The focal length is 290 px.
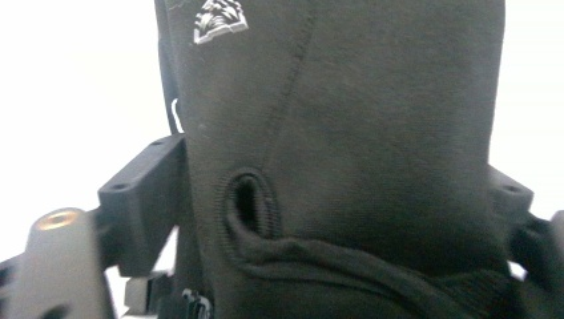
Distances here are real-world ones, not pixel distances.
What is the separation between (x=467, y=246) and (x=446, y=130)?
2.9 cm

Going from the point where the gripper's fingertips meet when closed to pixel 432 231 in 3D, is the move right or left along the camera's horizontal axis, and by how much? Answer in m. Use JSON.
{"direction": "right", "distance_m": 0.028}

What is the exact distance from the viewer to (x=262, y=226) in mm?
75

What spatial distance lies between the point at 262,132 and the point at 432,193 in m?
0.046

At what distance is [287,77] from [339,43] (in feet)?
0.053

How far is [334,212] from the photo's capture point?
0.072 meters

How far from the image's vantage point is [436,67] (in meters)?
0.072

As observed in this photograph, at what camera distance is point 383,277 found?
2.74 inches

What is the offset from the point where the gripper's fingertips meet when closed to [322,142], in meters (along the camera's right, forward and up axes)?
(0.001, -0.036, 0.006)

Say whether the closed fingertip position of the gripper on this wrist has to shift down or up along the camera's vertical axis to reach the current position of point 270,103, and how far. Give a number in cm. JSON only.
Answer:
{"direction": "up", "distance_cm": 1.7}

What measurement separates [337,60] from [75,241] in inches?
3.00

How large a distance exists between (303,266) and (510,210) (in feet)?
0.192

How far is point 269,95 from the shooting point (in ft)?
0.259

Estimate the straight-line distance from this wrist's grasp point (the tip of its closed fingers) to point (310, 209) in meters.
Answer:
0.040

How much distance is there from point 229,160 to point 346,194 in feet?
0.108

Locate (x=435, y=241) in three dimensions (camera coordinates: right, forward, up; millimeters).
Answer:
(38, 72, -20)

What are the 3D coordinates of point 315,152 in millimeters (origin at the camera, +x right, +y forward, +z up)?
(9, 75, 2)

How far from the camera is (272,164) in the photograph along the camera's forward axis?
7.8 centimetres

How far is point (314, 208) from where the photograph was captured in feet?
0.241

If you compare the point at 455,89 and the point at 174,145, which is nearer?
the point at 455,89

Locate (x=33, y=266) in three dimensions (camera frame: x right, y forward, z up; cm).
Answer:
(-5.0, 5.8, -2.2)

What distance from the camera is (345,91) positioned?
7.4cm

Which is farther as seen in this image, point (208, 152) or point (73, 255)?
point (208, 152)

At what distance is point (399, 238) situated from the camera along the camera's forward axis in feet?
0.236
